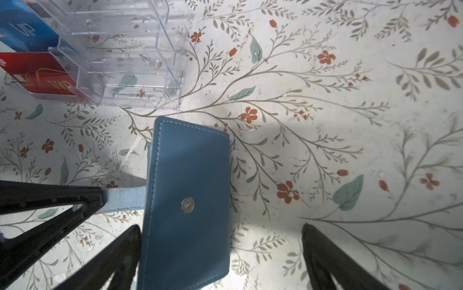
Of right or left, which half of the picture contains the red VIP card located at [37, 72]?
left

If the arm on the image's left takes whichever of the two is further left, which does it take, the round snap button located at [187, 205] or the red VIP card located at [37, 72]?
the red VIP card

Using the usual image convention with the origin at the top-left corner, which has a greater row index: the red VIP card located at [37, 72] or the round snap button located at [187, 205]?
the round snap button

